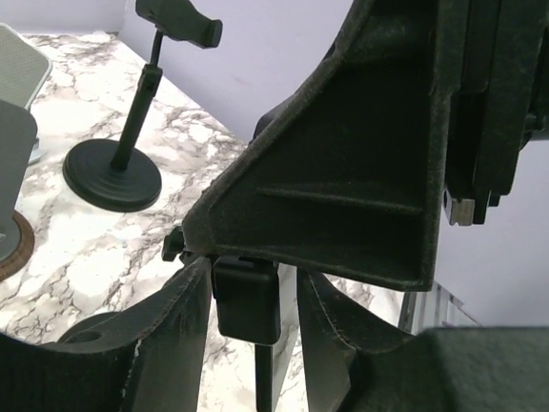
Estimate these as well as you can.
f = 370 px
> Let me know the depth of the point at <253, 111>.
roughly 684 mm
> ok so the point at <49, 336> and the point at <369, 211>, which one is further away from the camera in this shot
the point at <49, 336>
> how far away is the point at <406, 326> from the camera in this shot
roughly 561 mm
> Distance, the point at <253, 111> to the point at <369, 211>?
roughly 610 mm
> I need the depth offset of the point at <23, 81> relative to the point at <311, 236>, please.
roughly 226 mm
> What's the distance to the point at <89, 193> from the camera position?
roughly 403 mm
